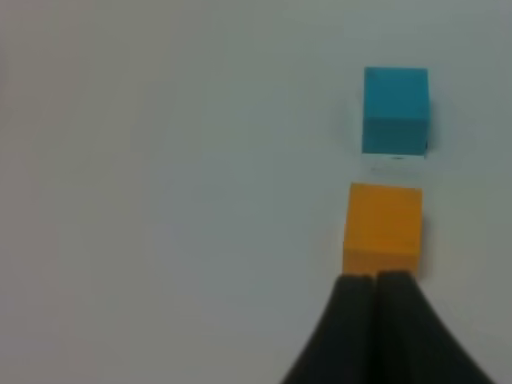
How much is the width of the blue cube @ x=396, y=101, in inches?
1.6 in.
